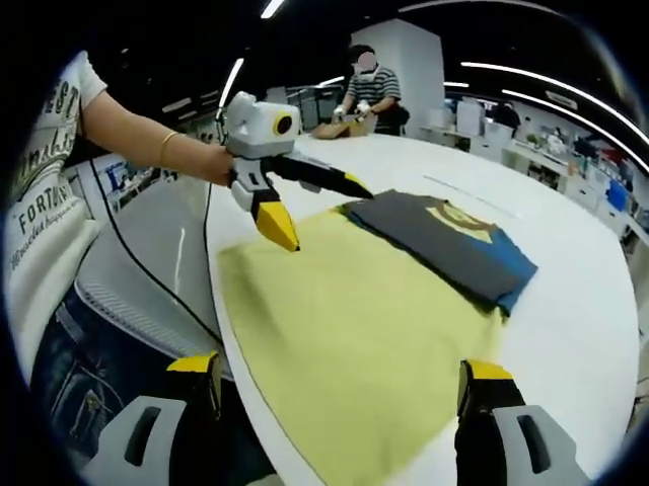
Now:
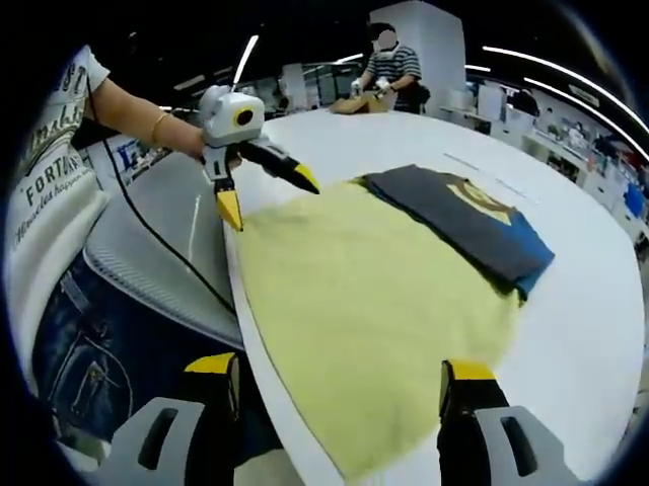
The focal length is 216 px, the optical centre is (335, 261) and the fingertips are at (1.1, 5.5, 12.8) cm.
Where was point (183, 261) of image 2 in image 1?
[169, 294]
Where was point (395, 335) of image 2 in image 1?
[380, 361]
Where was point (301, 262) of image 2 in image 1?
[283, 294]
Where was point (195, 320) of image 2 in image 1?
[184, 353]
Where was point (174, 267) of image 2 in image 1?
[161, 301]
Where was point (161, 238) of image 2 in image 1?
[148, 270]
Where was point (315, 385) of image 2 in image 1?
[303, 412]
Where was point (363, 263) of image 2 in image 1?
[344, 293]
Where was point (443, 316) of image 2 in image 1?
[426, 340]
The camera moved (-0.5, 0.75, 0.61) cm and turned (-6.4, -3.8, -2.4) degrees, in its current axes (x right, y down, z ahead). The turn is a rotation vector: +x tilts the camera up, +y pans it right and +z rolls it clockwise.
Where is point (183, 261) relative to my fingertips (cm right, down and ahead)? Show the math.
In image 1: (169, 294)
Lens distortion: too large to triangulate
Depth by eye ~ 18.9 cm
Right of the camera ~ -16.4 cm
Down from the camera ~ 0.1 cm
From the fingertips = (right, down, depth) - fingertips = (-16.4, 0.1, 18.9) - (1.1, 5.5, 12.8) = (-17.5, -5.4, 6.1) cm
If I closed now, would that point be between the fingertips? no
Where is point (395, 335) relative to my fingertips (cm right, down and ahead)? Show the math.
In image 1: (380, 361)
Lens distortion: small
Without the rotation = (380, 361) rotated by (6.4, 3.8, 2.4) degrees = (389, 336)
Shift in x = 389 - 395 = -6 px, too small to triangulate
Depth by eye ~ 17.4 cm
Right of the camera ~ 5.2 cm
Down from the camera ~ 6.5 cm
From the fingertips = (right, down, depth) - fingertips = (5.2, 6.5, 17.4) - (1.1, 5.5, 12.8) = (4.1, 1.0, 4.6) cm
If I closed now, would that point be between the fingertips? no
